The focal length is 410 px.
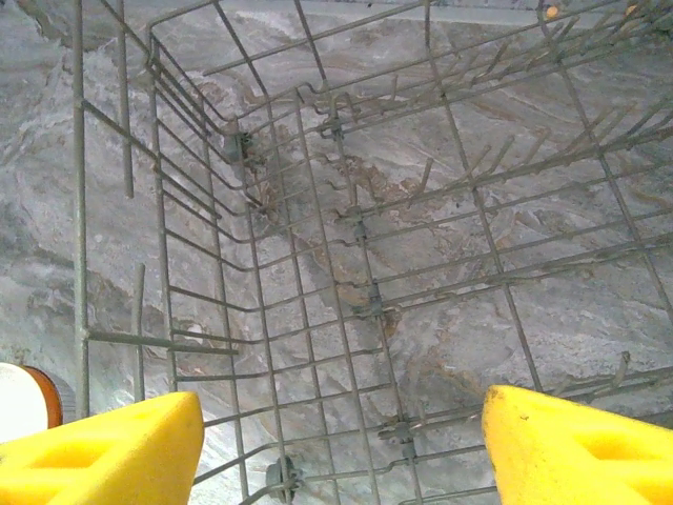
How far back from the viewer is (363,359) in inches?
14.92

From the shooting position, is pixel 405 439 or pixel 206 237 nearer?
pixel 405 439

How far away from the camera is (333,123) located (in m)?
0.454

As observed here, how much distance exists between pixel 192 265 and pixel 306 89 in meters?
0.240

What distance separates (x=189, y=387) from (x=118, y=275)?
15.8 centimetres

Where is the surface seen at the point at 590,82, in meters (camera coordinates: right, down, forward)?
(0.254, -0.171, 0.408)

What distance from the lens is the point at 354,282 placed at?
1.317 feet

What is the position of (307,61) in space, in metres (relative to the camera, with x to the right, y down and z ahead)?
(-0.036, -0.230, 0.491)

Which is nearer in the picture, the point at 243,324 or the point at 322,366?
the point at 322,366

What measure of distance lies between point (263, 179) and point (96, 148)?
0.802 ft

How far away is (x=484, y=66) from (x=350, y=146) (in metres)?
0.167

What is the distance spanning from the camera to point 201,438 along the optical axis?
0.314 ft

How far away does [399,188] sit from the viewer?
41.9cm

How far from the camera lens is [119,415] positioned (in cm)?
7.8

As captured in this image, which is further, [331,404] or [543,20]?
[543,20]

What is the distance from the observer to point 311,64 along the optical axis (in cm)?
48.8

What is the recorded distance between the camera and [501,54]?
43.9 centimetres

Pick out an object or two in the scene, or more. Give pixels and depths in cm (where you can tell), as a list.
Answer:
- grey wire dish rack (347, 263)
- orange bowl (26, 399): 36.5 cm
